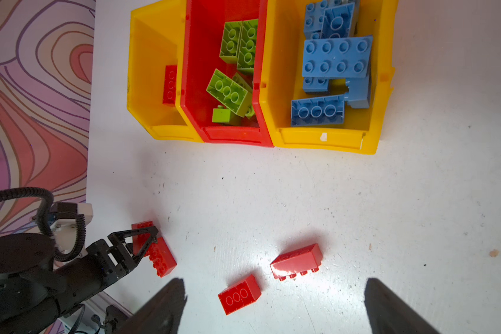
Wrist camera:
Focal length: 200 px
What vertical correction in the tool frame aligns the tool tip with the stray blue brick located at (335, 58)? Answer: up: 9.7 cm
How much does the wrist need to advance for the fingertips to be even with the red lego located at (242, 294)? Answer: 13.0 cm
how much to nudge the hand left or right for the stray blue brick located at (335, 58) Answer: right: 6.5 cm
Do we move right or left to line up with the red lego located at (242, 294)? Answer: left
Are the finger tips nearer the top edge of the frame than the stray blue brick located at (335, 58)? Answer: no
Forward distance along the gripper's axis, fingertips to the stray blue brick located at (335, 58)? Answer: 15.9 cm
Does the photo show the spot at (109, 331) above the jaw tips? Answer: no
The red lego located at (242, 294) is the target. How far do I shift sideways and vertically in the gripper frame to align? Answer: left: 4.0 cm, then down: 19.4 cm
